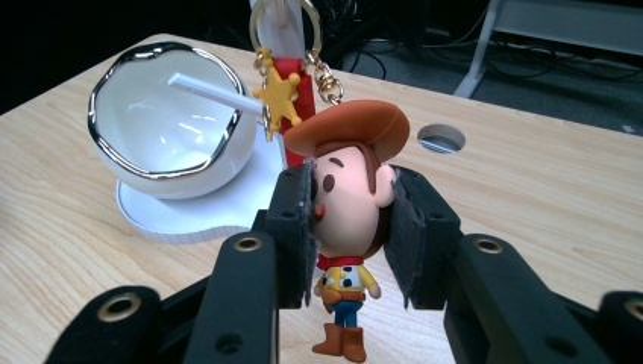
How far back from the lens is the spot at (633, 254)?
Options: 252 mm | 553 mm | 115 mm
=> 252 mm
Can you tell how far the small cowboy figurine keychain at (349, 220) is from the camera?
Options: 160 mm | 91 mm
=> 91 mm
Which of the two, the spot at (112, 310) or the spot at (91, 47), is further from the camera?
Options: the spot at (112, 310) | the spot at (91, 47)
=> the spot at (91, 47)
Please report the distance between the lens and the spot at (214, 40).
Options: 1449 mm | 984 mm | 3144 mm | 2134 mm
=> 1449 mm
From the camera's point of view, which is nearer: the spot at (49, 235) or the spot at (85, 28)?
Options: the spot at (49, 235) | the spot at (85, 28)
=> the spot at (49, 235)
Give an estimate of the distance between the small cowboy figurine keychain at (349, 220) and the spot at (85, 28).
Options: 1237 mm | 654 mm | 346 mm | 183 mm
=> 1237 mm
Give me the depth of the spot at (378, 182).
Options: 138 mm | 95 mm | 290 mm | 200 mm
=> 95 mm
